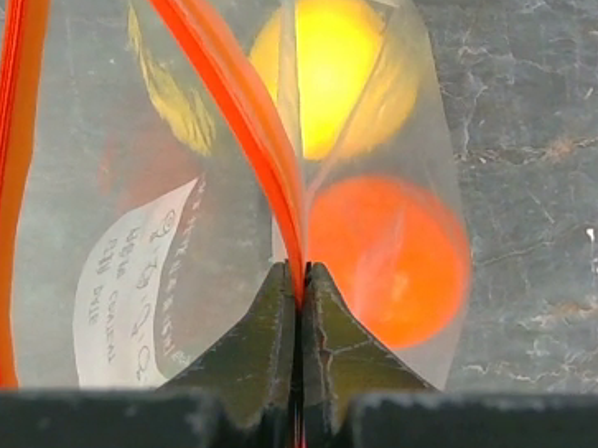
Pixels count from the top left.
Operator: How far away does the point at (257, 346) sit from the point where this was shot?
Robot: roughly 95 millimetres
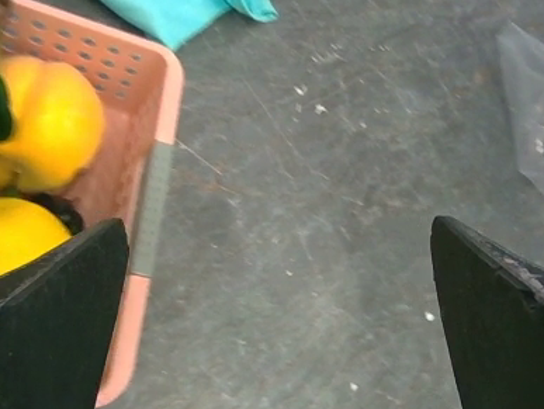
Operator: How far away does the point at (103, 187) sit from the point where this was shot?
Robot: roughly 378 millimetres
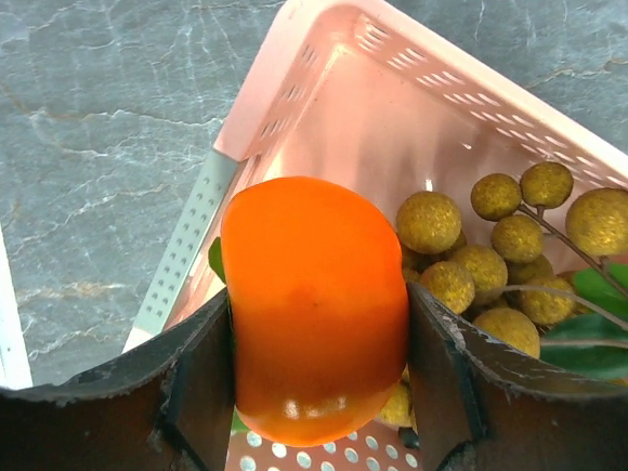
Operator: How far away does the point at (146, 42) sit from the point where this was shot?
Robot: roughly 207 millimetres
